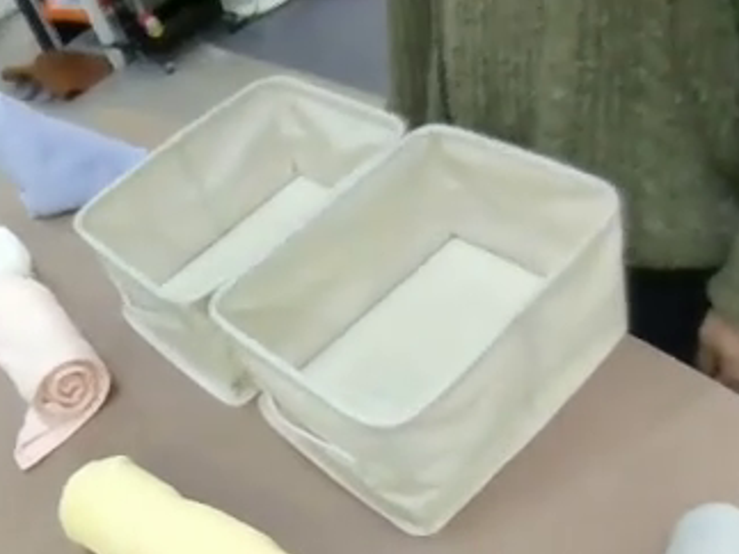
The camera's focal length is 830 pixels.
[request] How far away from the viewer does the yellow roll @ [177, 548] sit?
[reply] 56.6 cm.
[request] At what distance from the camera does point [346, 447] appear?
[reply] 58.6 cm.
[request] Relative to point [557, 21], how far back does point [438, 328] sit?
[reply] 13.1 cm.
[request] Find the distance between point [488, 159] and point [165, 69].
[reply] 275.5 cm.
